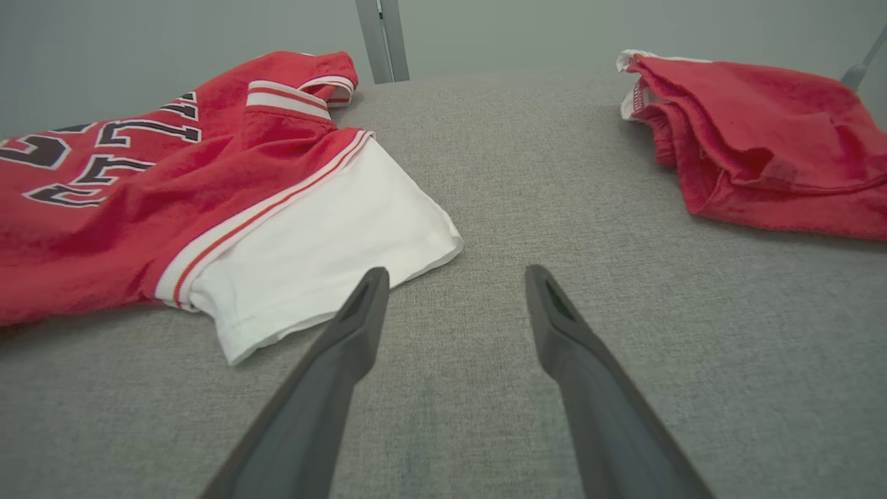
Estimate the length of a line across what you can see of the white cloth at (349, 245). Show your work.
Actual size ≈ 12.7 cm
Endpoints: (221, 346), (421, 190)
Size in pixels = √((421 − 221)² + (346 − 190)²) = 254 px
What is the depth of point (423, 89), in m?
0.361
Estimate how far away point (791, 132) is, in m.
0.172
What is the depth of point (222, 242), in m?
0.179
